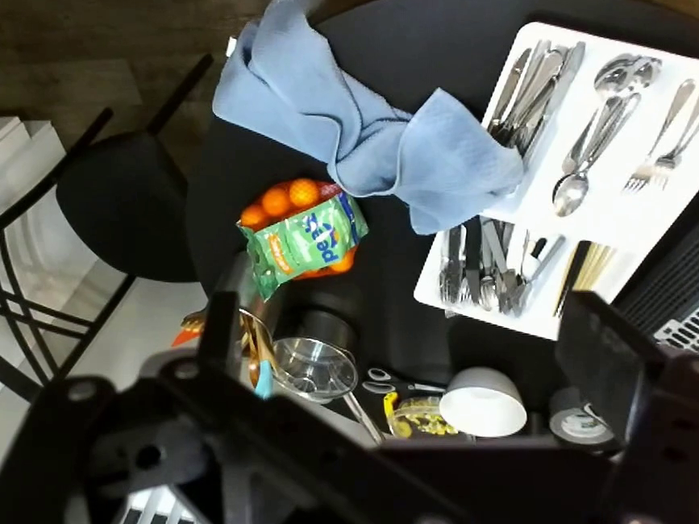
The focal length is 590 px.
<question>In this image, which is closer: pixel (56, 101) or pixel (494, 54)?</question>
<answer>Pixel (494, 54).</answer>
<question>Can you tell how far pixel (230, 508) is from the camera (cm)?</question>
<answer>About 9.7 cm.</answer>
<question>Between pixel (395, 55) and pixel (665, 368), which is at greater depth?</question>
<answer>Pixel (395, 55).</answer>
<question>What's the depth of pixel (165, 21) in this frame (cm)?</question>
<answer>About 148.8 cm.</answer>
<question>How far from the camera would you say pixel (11, 490) is (cm)?</question>
<answer>About 8.0 cm.</answer>
